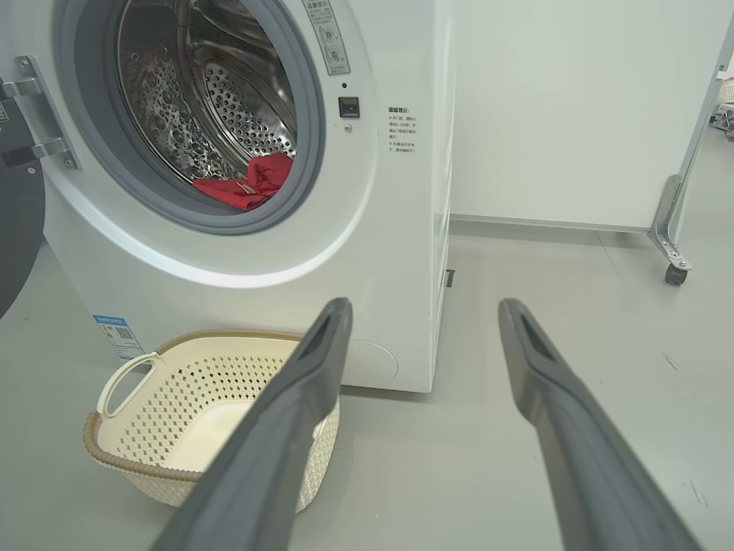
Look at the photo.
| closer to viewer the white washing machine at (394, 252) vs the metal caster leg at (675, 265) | the white washing machine |
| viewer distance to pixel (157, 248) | 21.4 inches |
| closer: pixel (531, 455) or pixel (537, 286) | pixel (531, 455) |
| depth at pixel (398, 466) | 20.0 inches |
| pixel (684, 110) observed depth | 28.1 inches |
